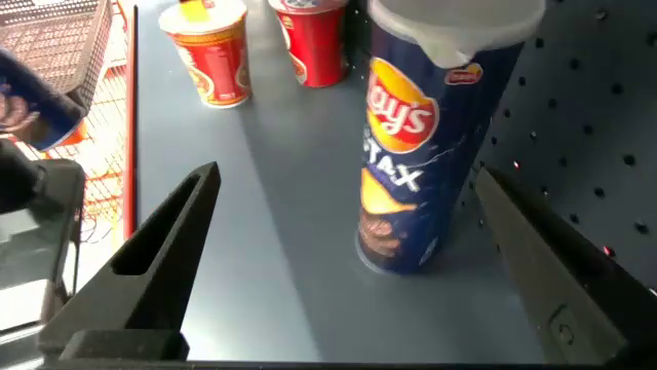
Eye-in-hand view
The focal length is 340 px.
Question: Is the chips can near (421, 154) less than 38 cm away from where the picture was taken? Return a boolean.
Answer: true

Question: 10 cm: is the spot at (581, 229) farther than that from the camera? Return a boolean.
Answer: true

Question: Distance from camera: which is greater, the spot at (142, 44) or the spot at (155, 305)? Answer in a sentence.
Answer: The spot at (142, 44) is the more distant one.

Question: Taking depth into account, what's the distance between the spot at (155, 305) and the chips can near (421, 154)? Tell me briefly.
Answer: Around 14.0 cm.

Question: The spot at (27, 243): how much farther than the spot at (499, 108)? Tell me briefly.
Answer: By about 17.7 cm.

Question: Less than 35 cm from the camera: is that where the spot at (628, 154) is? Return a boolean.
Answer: true

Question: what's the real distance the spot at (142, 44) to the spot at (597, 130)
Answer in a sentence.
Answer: I get 63.7 cm.

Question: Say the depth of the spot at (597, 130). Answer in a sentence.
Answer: That's 16.9 cm.

